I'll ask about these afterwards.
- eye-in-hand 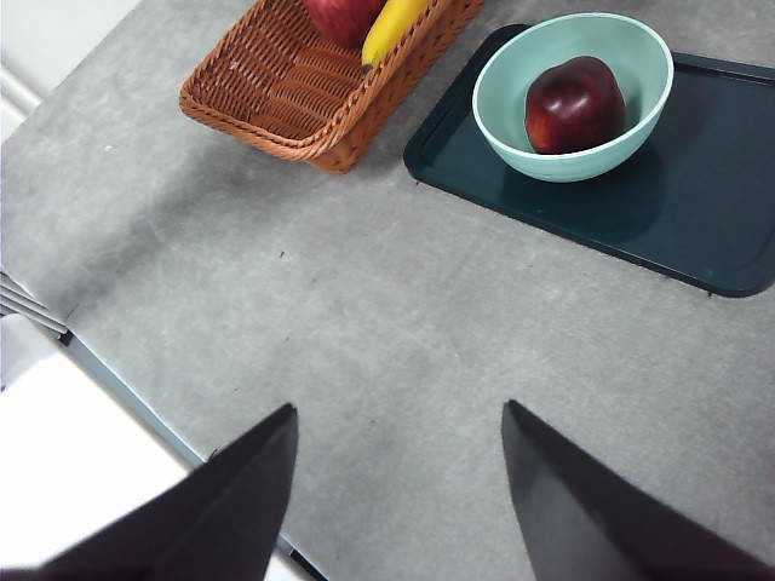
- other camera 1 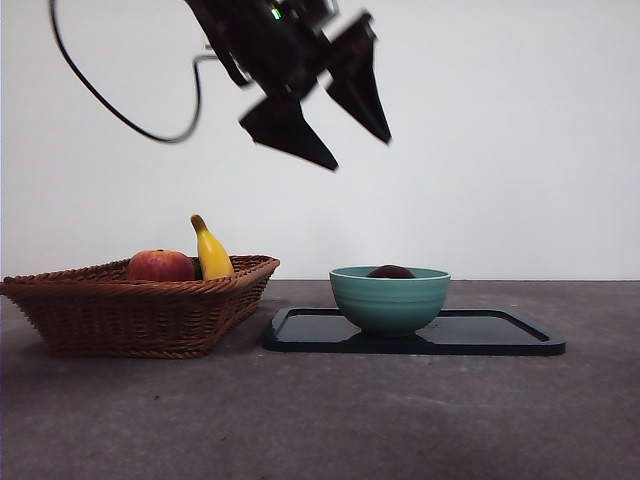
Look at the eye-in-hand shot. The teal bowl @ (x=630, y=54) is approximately 11.8 cm in width.
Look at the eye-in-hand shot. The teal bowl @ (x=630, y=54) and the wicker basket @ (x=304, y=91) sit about 28.6 cm from each other.
